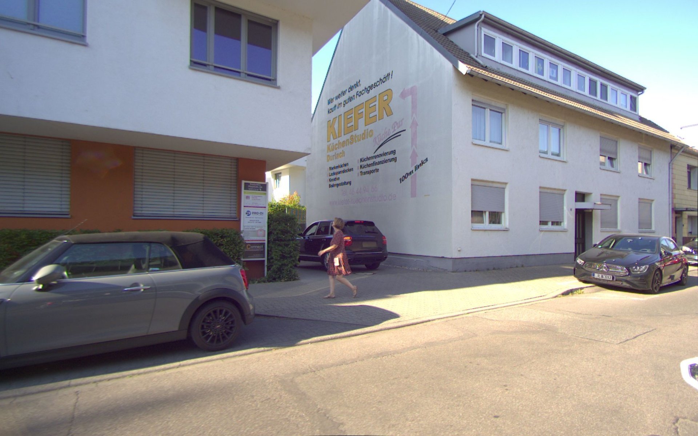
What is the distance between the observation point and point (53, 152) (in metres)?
7.47

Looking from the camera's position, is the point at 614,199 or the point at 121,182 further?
the point at 614,199

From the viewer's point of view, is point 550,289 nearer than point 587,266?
Yes

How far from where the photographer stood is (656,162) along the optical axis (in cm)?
1986

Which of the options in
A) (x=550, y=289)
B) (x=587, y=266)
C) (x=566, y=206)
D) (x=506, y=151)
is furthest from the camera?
(x=566, y=206)

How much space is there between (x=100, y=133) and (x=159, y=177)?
1423mm

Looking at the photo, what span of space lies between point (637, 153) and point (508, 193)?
11.3 metres

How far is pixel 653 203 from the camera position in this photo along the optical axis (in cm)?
1967

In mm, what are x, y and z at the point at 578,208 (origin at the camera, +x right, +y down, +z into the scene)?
(10252, -552, 16138)

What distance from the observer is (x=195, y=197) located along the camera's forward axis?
891cm

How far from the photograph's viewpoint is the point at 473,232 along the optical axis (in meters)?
12.0

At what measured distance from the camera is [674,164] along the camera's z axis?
69.7 ft

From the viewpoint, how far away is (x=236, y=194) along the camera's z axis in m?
9.28

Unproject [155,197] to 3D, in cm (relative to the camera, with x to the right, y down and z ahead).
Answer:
(-464, -53, 845)

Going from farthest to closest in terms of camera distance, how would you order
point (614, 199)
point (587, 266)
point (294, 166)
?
point (294, 166) > point (614, 199) > point (587, 266)

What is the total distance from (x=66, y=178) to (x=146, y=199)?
1508 millimetres

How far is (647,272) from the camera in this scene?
355 inches

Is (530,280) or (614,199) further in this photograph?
(614,199)

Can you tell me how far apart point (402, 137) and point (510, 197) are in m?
4.49

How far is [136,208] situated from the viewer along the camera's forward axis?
811 centimetres

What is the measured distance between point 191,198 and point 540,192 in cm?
1272

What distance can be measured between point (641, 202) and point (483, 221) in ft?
41.7

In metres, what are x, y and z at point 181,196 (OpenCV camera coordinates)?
(-4.16, -0.57, 8.75)
